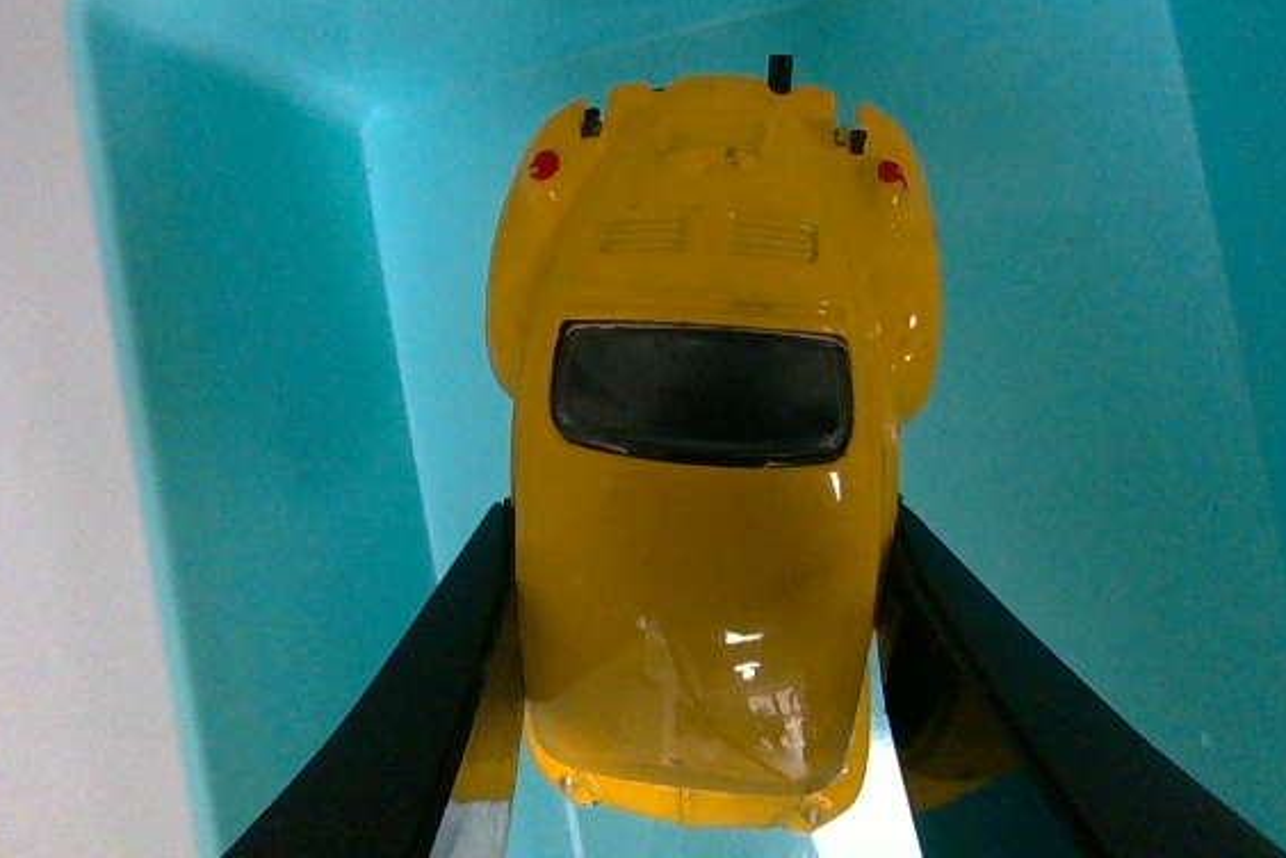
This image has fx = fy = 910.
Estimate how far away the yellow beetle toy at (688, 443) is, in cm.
8.1
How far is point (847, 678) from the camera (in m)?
0.080
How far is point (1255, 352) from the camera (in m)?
0.221
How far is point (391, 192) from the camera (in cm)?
26.5
